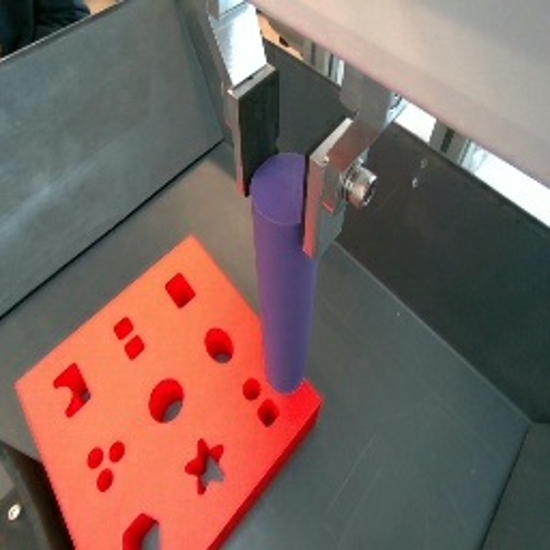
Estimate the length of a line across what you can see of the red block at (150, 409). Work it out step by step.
Real span: about 23.3 cm
Edges: (82, 327), (238, 516)
Span in the image = sqrt((238 - 82)^2 + (516 - 327)^2) = 245 px
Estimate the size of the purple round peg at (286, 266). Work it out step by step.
Real span: about 13.9 cm
Edges: (277, 156), (296, 385)
Span in the image = sqrt((296 - 277)^2 + (385 - 156)^2) = 230 px
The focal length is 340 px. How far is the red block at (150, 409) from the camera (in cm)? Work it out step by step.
Depth = focal length * real span / span in the image = 340 * 23.3 / 245 = 32.3 cm
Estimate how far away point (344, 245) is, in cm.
48.6
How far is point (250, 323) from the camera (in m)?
0.382
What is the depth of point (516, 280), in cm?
31.9
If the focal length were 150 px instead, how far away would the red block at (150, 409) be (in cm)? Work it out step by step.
Depth = focal length * real span / span in the image = 150 * 23.3 / 245 = 14.3 cm
